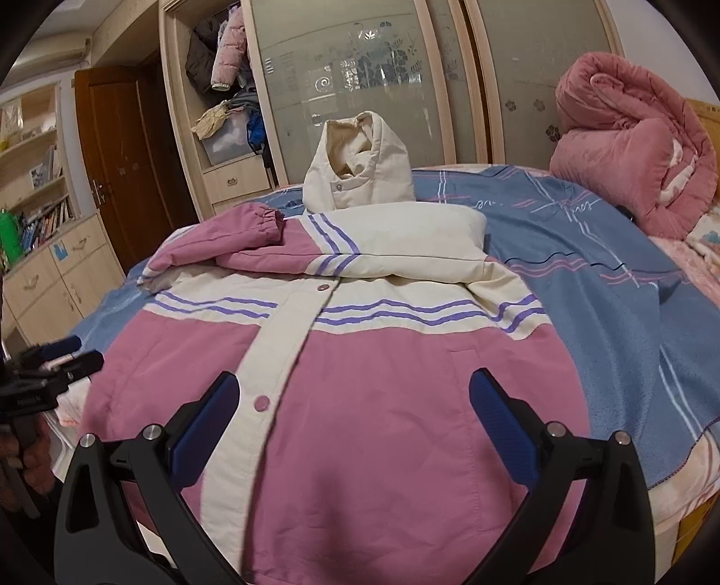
What depth does the camera see the cream placket at (275, 360) at, in cm?
23.3 cm

Of the two, pixel (395, 299) and pixel (378, 203), which is closest to the camera?
pixel (395, 299)

For this image, determine the depth of pixel (158, 154). Report lengths in cm.
166.7 cm

What's the camera depth reading for pixel (421, 181), in cm?
79.2 cm

the depth at pixel (235, 312), in cm?
29.9 cm

Need depth of pixel (478, 130) from the camera. Report lengths in cm.
94.1 cm

